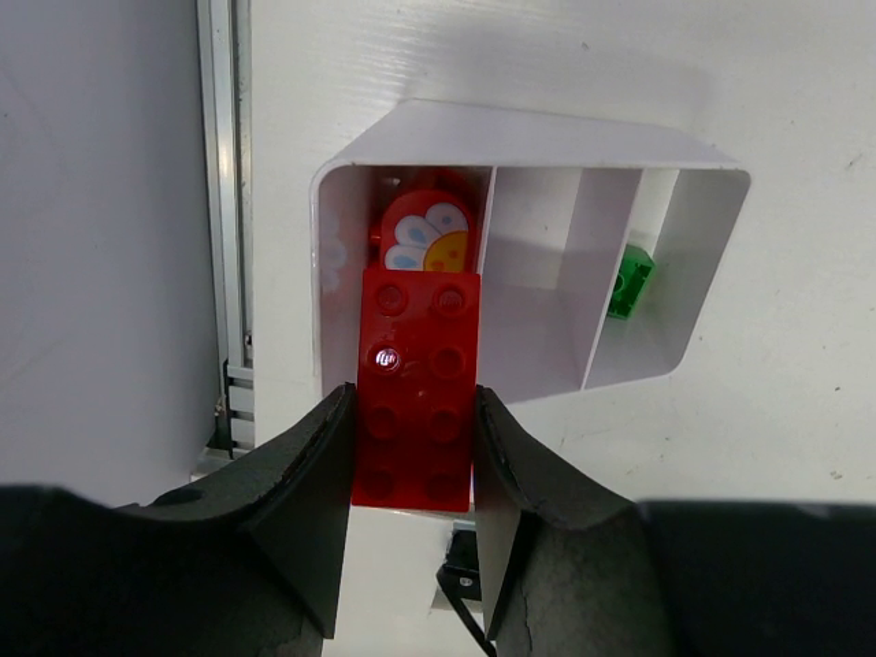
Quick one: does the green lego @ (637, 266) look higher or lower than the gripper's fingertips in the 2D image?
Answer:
In the 2D image, the green lego @ (637, 266) appears higher than the gripper's fingertips.
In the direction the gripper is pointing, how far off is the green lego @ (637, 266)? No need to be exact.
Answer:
The green lego @ (637, 266) is 11 centimetres ahead.
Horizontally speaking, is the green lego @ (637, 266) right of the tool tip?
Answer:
Yes.
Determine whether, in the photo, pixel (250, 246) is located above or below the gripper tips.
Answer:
In the photo, pixel (250, 246) is above the gripper tips.
